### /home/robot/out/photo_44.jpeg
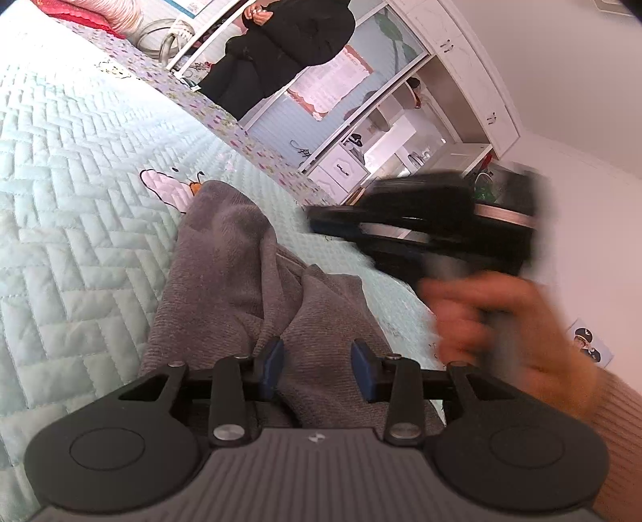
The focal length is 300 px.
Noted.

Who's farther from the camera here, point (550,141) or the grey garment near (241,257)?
Point (550,141).
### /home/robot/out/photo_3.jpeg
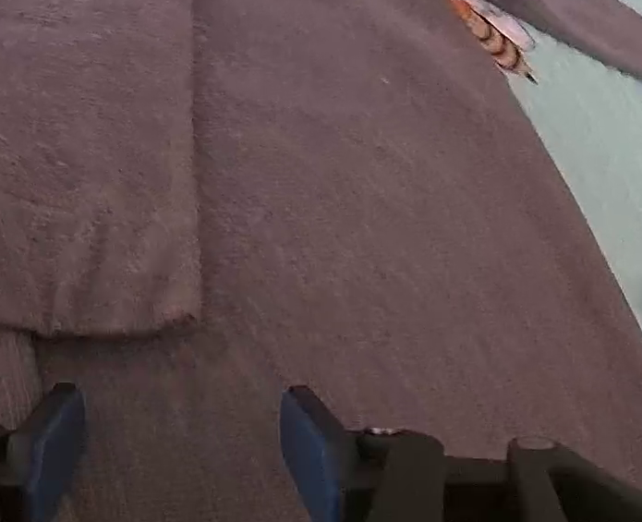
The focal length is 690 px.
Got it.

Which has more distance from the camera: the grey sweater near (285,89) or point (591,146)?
Point (591,146).
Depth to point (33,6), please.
20.3cm.
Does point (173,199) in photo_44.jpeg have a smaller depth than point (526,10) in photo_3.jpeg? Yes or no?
Yes.
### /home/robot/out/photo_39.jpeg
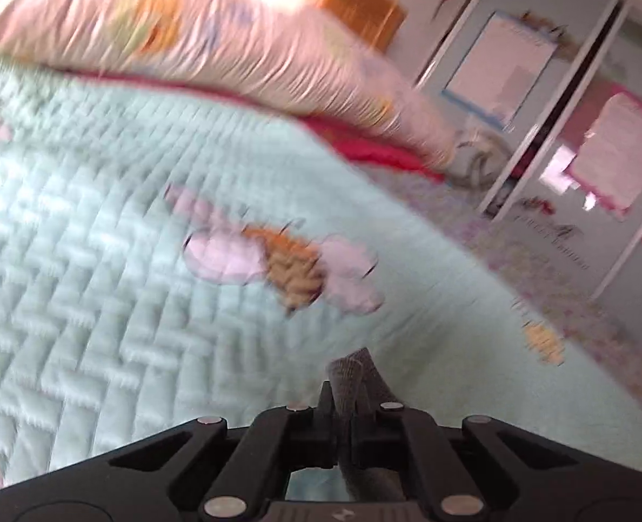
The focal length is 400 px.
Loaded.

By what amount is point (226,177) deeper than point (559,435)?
8.1cm.
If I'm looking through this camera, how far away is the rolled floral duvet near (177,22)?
37.0cm.
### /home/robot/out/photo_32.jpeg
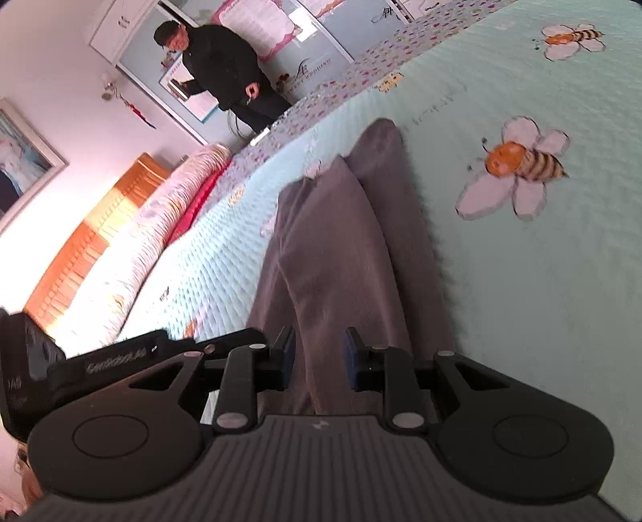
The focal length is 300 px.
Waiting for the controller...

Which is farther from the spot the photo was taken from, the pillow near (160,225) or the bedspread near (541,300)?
The pillow.
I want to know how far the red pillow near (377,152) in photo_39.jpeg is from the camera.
90.3cm.
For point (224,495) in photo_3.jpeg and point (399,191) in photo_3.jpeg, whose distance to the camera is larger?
Point (399,191) in photo_3.jpeg.
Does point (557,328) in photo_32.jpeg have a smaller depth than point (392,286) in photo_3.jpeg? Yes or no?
Yes.
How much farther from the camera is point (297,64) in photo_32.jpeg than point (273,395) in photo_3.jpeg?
174.1cm.
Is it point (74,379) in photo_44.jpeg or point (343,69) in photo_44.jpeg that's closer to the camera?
Point (74,379) in photo_44.jpeg.
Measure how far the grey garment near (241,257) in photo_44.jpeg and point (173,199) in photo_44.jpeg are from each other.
9.1cm.
